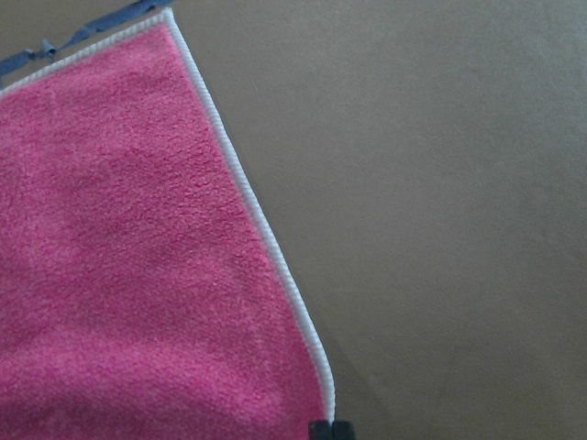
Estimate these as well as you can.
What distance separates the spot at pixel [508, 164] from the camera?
About 0.187 m
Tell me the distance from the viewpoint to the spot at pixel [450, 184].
About 0.188 m
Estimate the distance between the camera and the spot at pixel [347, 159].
About 0.198 m
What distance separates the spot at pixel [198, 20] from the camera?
About 0.230 m
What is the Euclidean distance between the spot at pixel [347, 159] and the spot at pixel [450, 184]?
About 0.048 m
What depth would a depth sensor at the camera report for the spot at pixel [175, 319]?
About 0.184 m
